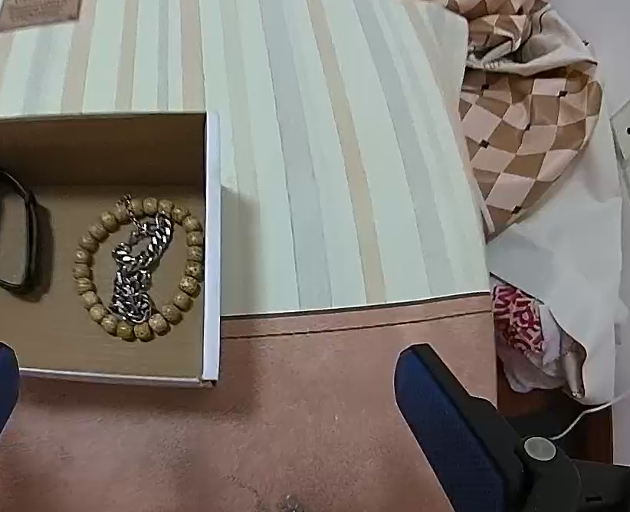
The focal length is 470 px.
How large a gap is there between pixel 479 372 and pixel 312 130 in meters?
0.180

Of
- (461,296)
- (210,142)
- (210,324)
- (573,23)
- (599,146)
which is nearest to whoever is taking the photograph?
(210,324)

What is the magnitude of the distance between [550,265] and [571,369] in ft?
0.482

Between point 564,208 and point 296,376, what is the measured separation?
0.582 meters

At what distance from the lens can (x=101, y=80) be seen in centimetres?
27.8

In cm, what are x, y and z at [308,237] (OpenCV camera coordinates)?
(-0.4, -1.1, 26.9)

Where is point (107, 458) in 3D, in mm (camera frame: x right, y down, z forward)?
(-100, 107, 210)

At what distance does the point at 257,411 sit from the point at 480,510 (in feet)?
0.565

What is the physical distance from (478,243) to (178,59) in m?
0.233

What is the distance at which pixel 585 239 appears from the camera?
62.5 cm

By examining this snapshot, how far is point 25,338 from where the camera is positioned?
218 mm

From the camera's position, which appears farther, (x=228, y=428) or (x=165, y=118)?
(x=228, y=428)

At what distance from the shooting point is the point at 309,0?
0.333 meters

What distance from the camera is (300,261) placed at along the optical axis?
0.263m

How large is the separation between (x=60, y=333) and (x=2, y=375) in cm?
15.1

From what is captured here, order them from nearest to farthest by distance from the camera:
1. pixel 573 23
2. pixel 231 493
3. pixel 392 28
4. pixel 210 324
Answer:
pixel 210 324 → pixel 231 493 → pixel 392 28 → pixel 573 23

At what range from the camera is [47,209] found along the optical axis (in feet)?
0.788

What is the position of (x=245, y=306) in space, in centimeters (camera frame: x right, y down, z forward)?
(-3.6, 2.7, 24.9)

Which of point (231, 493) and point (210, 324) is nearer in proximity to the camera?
point (210, 324)

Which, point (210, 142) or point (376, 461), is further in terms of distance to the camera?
point (376, 461)

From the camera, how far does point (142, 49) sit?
0.291m

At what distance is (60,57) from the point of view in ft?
0.912

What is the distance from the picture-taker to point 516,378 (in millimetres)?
691
